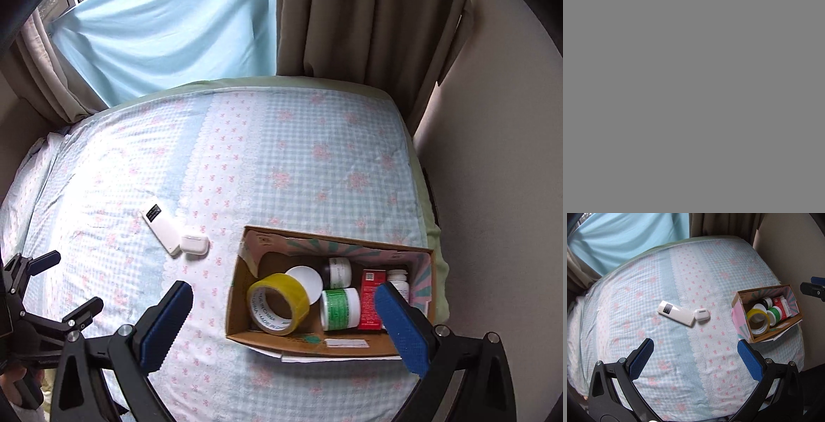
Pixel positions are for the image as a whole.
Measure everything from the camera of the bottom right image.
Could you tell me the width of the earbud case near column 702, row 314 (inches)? ~2.3 inches
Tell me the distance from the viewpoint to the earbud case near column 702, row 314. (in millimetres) ~364 millimetres
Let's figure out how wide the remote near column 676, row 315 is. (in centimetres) ~5.5 centimetres
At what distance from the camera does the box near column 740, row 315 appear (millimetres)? ~301 millimetres
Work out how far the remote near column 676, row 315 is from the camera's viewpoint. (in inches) ~14.8 inches
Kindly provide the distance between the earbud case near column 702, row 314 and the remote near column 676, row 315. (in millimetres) ~99 millimetres
